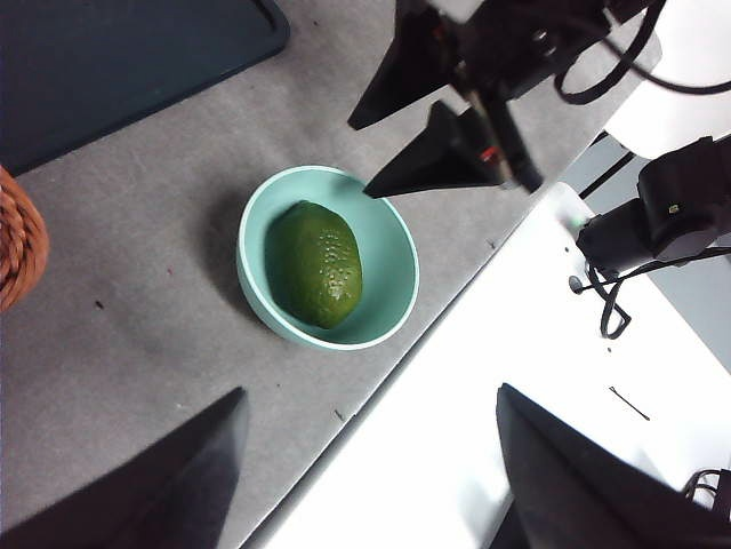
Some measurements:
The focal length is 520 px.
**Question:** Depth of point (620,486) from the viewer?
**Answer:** 77 millimetres

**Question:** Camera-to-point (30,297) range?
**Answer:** 275 millimetres

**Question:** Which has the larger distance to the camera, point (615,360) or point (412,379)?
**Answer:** point (615,360)

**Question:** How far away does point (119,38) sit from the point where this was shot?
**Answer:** 349 millimetres

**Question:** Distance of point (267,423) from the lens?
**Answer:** 317 millimetres

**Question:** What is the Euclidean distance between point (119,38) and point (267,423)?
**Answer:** 273 millimetres

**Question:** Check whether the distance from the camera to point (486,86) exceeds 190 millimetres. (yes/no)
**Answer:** yes

